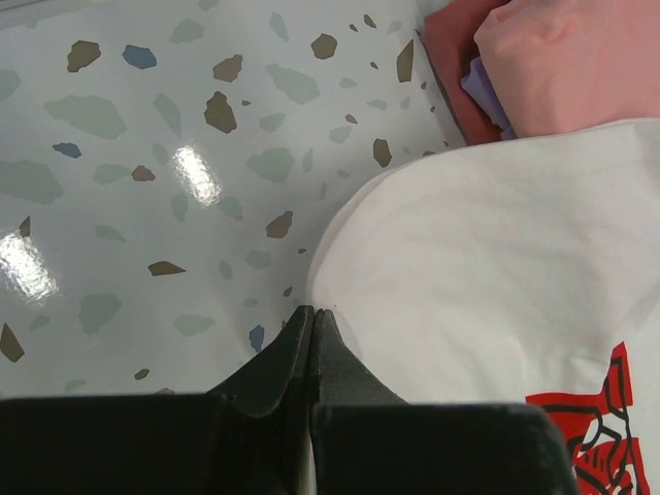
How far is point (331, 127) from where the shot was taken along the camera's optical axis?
10.04 inches

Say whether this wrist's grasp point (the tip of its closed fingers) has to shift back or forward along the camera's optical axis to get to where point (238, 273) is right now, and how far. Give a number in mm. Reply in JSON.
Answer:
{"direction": "forward", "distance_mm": 84}

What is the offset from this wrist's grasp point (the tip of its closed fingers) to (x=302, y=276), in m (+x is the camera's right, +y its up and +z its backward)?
(-0.013, 0.008, -0.101)

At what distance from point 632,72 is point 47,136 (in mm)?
352

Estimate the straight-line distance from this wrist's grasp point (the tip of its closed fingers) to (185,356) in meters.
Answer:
0.110

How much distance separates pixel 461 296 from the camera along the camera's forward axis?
0.274m

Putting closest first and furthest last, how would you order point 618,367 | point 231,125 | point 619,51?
point 231,125
point 619,51
point 618,367

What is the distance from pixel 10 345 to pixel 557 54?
32.1cm

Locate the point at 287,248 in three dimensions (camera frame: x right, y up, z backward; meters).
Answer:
(-0.030, 0.002, -0.244)

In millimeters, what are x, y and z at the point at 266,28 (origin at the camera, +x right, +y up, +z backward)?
(-42, 132, -237)

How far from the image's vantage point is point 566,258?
27.1cm

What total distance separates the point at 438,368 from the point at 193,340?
170 mm

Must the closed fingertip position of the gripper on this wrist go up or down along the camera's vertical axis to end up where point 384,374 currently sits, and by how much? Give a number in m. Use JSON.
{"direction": "down", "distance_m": 0.060}

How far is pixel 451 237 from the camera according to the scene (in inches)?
9.82

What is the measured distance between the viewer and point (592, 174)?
9.82 inches

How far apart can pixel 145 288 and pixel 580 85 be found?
0.274 metres

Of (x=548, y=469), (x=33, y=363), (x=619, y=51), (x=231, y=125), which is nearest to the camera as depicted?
(x=548, y=469)

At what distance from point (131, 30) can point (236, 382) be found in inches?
8.21

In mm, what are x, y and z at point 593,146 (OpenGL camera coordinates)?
(157, 64, -243)

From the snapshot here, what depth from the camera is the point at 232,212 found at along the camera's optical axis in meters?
0.230

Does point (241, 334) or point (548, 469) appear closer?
point (548, 469)

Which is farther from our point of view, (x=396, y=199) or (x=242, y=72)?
(x=242, y=72)

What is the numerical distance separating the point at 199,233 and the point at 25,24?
12.6 centimetres

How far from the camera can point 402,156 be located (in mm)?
278

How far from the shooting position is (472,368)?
0.972 ft

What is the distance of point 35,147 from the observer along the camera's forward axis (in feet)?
0.628

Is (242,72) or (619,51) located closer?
(242,72)
